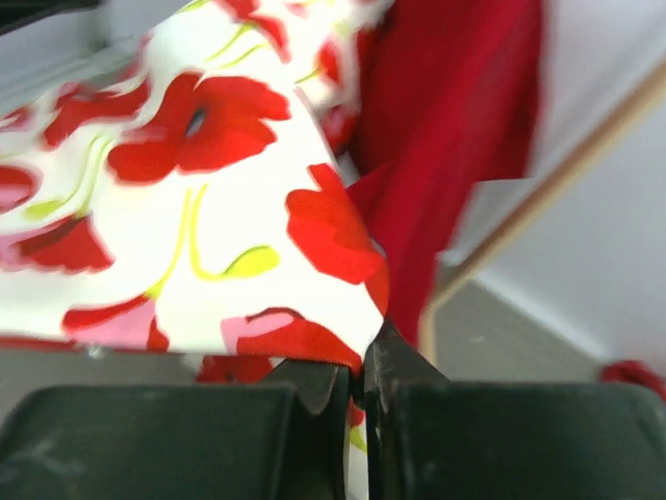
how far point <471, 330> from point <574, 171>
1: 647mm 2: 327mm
2
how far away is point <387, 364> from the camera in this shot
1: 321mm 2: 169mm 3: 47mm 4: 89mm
4
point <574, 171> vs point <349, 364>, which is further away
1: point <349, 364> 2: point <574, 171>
2
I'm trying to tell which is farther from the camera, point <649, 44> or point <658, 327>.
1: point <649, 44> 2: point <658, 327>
2
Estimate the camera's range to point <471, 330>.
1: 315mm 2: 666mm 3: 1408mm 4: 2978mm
2
